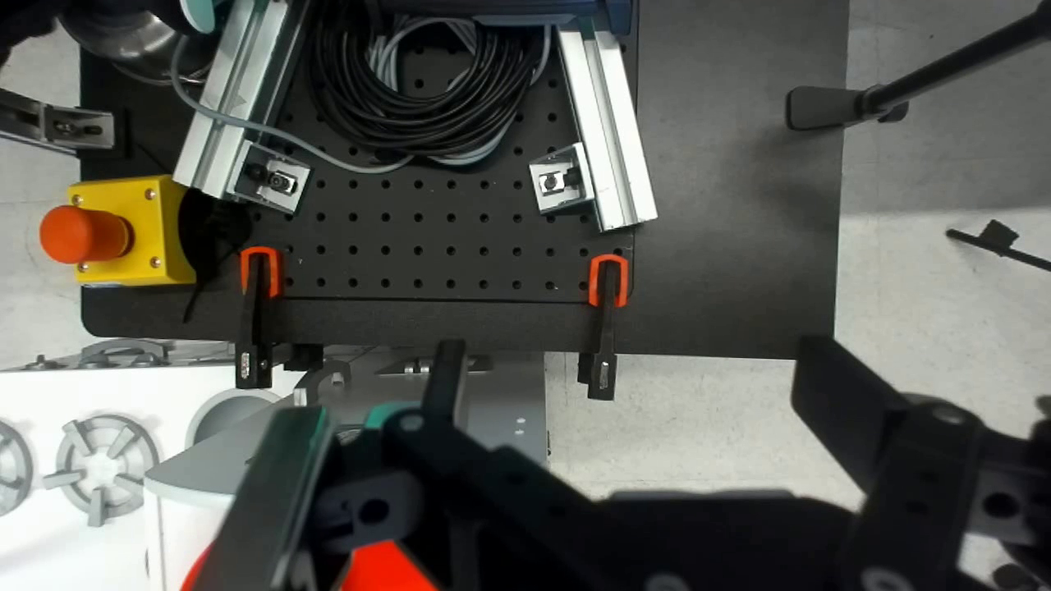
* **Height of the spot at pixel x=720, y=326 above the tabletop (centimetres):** 0.0
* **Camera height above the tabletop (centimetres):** 47.2
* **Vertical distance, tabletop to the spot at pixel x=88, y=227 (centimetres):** 9.8
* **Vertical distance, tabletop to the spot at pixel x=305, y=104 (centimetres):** 1.6
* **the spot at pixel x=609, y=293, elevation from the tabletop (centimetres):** 2.9
